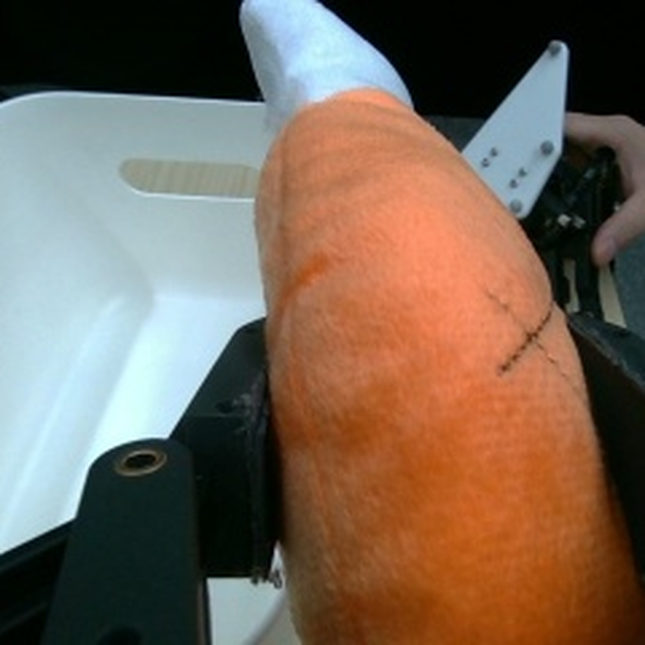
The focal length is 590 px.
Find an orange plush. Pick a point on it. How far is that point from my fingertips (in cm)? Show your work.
Where the fingertips would meet: pixel (428, 361), depth ~ 11.4 cm
Orange plush: pixel (455, 541), depth ~ 6.6 cm
Ahead = object depth - fingertip depth = 6.6 - 11.4 = -4.8 cm
Right of the fingertips ~ -0.1 cm
Down from the fingertips ~ 1.7 cm
Straight-line distance = sqrt(ahead**2 + right**2 + down**2) = sqrt((-4.8)**2 + (-0.1)**2 + 1.7**2) = 5.1 cm
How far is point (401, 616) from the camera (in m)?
0.065
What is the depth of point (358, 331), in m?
0.075
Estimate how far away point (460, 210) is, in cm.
8.6
